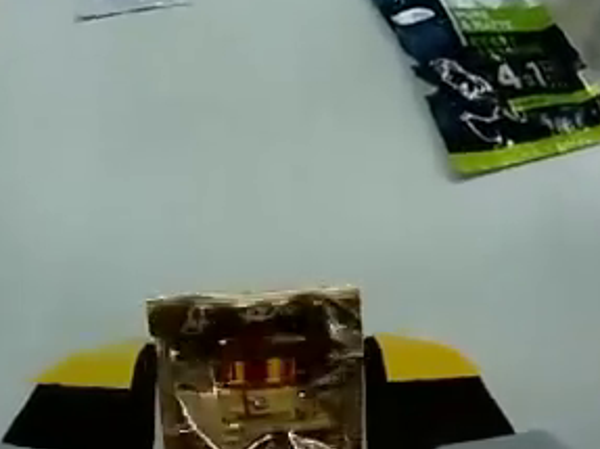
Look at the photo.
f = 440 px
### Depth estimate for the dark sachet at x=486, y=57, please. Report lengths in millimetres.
roughly 201 mm

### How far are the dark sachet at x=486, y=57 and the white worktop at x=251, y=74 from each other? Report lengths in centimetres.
roughly 12.0 cm

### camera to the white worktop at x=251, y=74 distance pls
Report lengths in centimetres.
roughly 18.7 cm

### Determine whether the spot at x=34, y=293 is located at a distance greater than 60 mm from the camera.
yes

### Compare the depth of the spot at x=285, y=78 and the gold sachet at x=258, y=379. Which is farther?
the spot at x=285, y=78

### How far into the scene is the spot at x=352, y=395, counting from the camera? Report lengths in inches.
roughly 4.3 in

